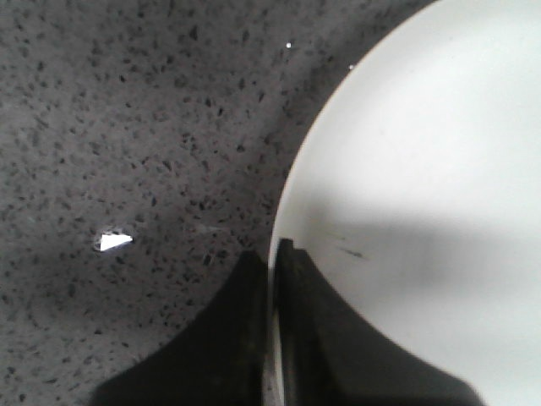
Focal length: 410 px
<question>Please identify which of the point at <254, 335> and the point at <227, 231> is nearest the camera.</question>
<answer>The point at <254, 335>.</answer>
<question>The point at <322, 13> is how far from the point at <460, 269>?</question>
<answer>0.097 metres.</answer>
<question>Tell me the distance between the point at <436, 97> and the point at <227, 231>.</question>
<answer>0.081 metres.</answer>
